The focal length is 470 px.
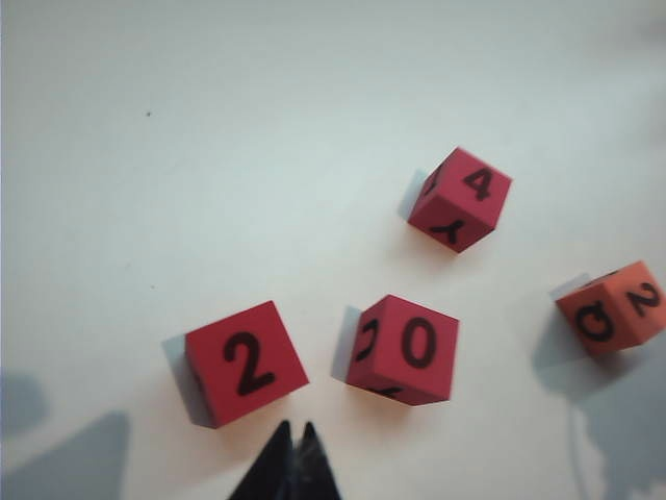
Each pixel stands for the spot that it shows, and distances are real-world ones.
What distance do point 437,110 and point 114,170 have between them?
278mm

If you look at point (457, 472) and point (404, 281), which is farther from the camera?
point (404, 281)

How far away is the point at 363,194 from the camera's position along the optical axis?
1.232ft

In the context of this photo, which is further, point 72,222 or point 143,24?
point 143,24

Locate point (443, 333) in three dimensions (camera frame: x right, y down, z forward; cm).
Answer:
(6.3, 5.1, 29.4)

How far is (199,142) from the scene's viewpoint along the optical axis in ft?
1.138

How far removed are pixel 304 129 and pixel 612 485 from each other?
1.166 ft

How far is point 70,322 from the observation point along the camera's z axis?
277 mm

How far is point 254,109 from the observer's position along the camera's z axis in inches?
14.69

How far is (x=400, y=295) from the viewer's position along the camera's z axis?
351 millimetres

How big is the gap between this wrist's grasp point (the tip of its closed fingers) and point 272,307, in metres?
0.173

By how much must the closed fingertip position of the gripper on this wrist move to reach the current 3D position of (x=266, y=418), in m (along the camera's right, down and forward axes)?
(-0.037, 0.065, 0.196)

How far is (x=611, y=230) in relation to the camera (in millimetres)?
447

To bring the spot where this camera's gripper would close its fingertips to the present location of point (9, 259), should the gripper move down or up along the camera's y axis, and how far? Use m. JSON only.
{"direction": "up", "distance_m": 0.033}

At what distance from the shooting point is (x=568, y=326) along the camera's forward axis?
38.9 cm

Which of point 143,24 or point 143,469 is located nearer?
point 143,469

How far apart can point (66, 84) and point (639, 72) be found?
60.6 cm

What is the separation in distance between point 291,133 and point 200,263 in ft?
0.427

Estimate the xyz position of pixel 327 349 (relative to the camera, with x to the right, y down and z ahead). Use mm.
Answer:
(-10, 66, 319)

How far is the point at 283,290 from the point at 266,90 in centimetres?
17.0

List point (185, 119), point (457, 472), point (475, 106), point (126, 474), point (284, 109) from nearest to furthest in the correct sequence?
point (126, 474) < point (457, 472) < point (185, 119) < point (284, 109) < point (475, 106)

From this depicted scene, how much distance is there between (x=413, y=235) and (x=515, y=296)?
97 mm

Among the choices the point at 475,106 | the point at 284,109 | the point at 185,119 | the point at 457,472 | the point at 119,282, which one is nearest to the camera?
the point at 119,282

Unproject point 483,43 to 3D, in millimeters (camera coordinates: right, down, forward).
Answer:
(147, -216, 494)

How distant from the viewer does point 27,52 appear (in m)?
0.331

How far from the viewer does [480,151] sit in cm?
43.3

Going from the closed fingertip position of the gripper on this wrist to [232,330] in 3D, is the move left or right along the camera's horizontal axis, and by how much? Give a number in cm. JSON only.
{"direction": "left", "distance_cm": 4.9}
